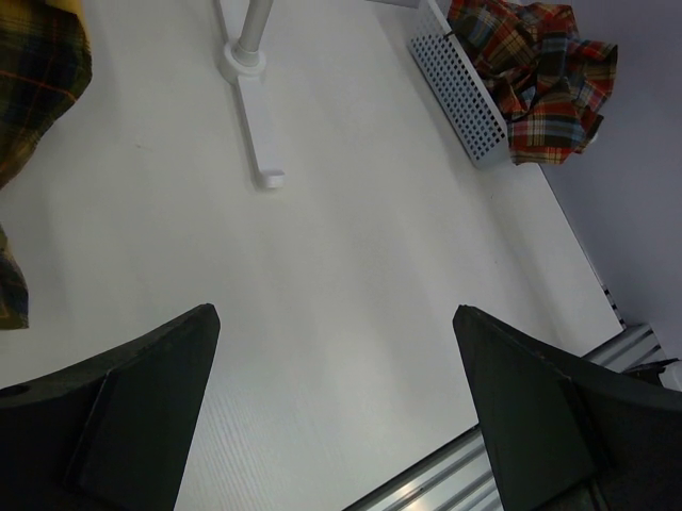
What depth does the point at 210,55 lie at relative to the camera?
0.54 metres

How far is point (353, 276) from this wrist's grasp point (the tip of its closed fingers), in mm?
369

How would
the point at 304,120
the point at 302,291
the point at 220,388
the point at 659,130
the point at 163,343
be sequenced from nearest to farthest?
the point at 163,343
the point at 220,388
the point at 302,291
the point at 304,120
the point at 659,130

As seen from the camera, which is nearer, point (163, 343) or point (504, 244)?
point (163, 343)

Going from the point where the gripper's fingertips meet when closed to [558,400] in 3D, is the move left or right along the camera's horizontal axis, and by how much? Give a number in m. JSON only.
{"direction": "right", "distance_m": 0.044}

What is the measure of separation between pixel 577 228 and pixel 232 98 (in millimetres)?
718

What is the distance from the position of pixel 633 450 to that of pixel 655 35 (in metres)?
0.88

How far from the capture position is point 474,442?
20.15 inches

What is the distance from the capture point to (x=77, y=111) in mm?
433

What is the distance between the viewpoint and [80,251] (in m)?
0.39

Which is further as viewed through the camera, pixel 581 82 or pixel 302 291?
pixel 581 82

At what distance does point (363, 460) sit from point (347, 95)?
50.1 centimetres

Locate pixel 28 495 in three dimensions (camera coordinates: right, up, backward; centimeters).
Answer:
(-4.8, -3.6, -6.4)

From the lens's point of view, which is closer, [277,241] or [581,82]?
[277,241]

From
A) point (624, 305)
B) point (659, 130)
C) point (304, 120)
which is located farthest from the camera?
point (624, 305)

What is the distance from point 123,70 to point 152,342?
488 mm

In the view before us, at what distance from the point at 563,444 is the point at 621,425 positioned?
19 mm

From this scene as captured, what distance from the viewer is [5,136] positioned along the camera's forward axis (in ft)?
1.07

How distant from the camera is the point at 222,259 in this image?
0.45 meters

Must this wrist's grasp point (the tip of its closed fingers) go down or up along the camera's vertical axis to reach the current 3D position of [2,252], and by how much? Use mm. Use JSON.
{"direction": "up", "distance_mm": 24}

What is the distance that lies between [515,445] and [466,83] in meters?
0.62

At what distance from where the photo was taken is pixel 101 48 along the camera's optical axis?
0.47 meters

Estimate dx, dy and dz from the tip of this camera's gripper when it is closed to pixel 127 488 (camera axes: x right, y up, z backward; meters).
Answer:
(-0.044, -0.029, 0.063)

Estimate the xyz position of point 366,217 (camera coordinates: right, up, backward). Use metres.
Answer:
(0.031, 0.056, -0.559)

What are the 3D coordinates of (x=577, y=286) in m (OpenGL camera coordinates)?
(0.412, -0.048, -0.725)

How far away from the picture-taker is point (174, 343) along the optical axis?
0.361ft

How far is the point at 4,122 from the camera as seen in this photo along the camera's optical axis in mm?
330
